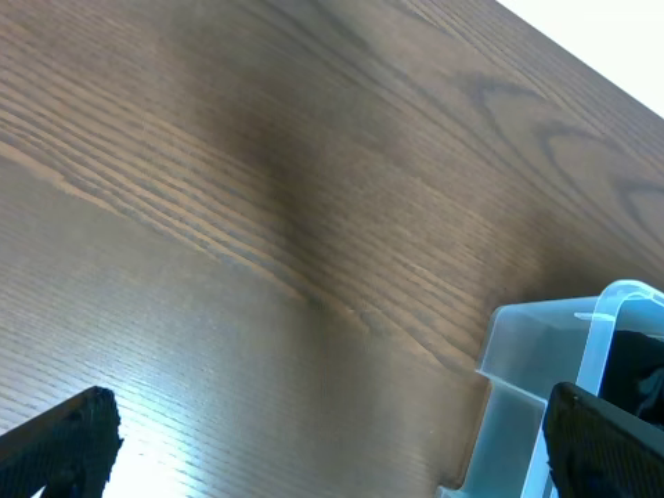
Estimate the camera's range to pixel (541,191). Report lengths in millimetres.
451 millimetres or so.

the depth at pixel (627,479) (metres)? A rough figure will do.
Maybe 0.07 metres.

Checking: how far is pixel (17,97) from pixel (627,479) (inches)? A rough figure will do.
Just about 16 inches.

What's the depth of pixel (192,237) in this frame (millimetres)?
Somewhere near 346 millimetres.

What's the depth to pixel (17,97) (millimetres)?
About 317 millimetres.

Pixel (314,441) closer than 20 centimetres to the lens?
No.

